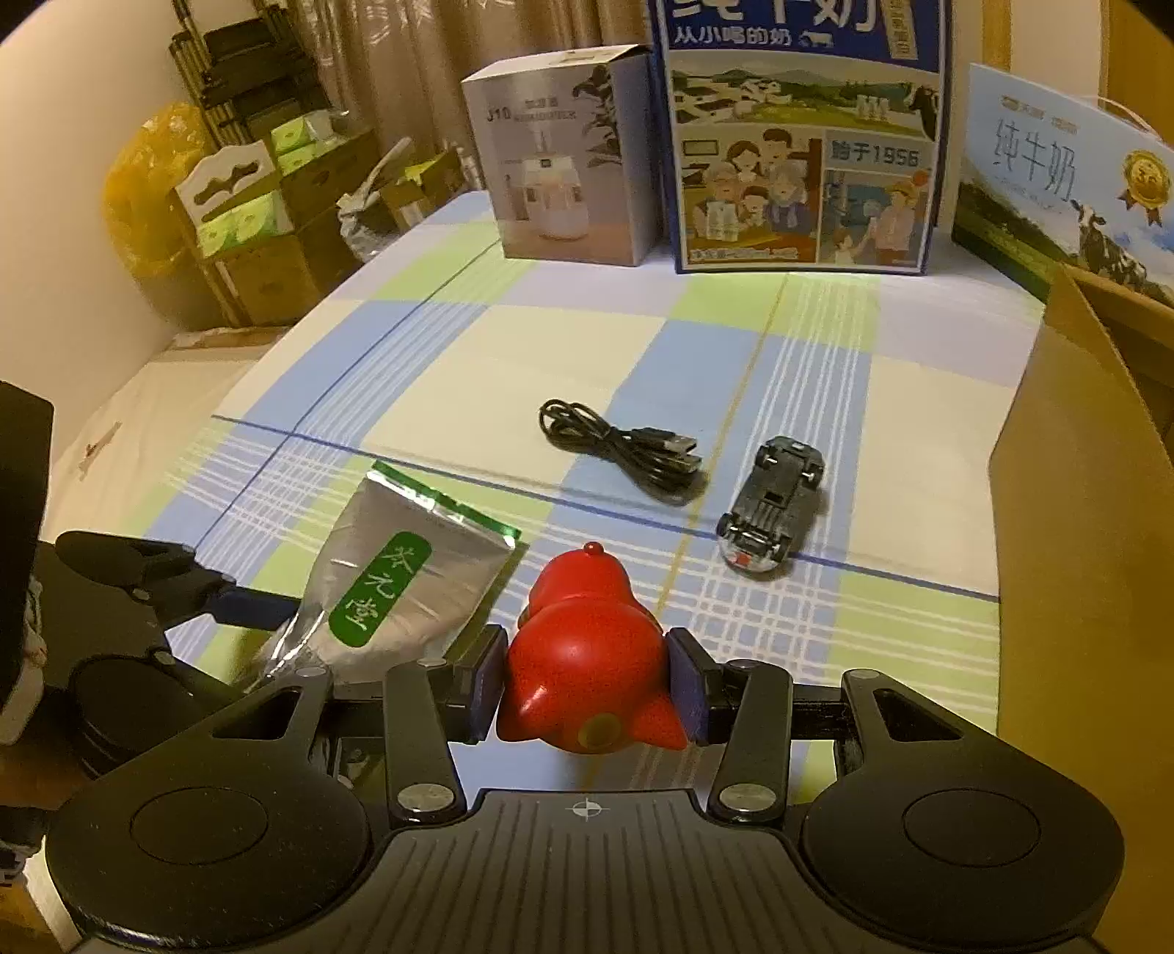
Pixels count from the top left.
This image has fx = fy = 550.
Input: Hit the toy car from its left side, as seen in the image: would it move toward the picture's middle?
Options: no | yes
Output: no
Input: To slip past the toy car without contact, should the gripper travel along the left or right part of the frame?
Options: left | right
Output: left
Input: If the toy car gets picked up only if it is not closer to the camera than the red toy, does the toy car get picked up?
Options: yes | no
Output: yes
